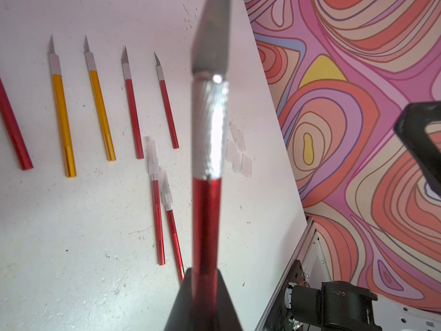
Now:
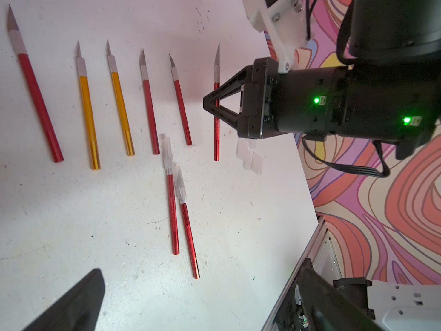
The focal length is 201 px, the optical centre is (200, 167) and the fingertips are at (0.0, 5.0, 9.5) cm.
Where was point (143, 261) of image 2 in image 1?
[125, 274]
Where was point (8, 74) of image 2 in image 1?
out of view
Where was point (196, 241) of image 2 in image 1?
[183, 249]
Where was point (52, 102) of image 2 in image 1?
[20, 103]
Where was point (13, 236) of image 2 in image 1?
out of view
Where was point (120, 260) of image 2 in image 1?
[99, 274]
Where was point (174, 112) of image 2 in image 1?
[159, 113]
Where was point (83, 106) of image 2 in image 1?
[57, 107]
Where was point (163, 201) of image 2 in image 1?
[147, 208]
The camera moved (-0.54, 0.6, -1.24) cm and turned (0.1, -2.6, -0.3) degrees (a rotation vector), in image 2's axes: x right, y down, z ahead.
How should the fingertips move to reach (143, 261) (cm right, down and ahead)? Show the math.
Same point in image 1: (125, 274)
Lens distortion: small
Without the rotation = (125, 274) rotated by (-0.1, 2.6, 0.3) degrees = (135, 272)
Shift in y = 272 - 261 = 11 px
Pixels from centre = 272 - 167 = 105 px
Depth = (focal length · move down - pixels from centre · move ahead) / shift = (201 · 0.6 - 105 · (-1.24)) / 11 = (120.6 - (-130.2)) / 11 = 250.8 / 11 = 22.8 cm
Right of the camera ≈ -6.6 cm
Down from the camera ≈ 10.0 cm
From the fingertips = (right, down, depth) - fingertips = (-6.6, 10.0, 22.8) - (0.0, 5.0, 9.5) = (-6.6, 5.0, 13.3) cm
Between the fingers? no
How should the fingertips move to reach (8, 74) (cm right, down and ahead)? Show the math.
Same point in image 1: out of view, so can't triangulate
Depth by eye ≈ 17.2 cm
Right of the camera ≈ -16.6 cm
Down from the camera ≈ -7.5 cm
From the fingertips = (right, down, depth) - fingertips = (-16.6, -7.5, 17.2) - (0.0, 5.0, 9.5) = (-16.6, -12.5, 7.7) cm
Between the fingers? no
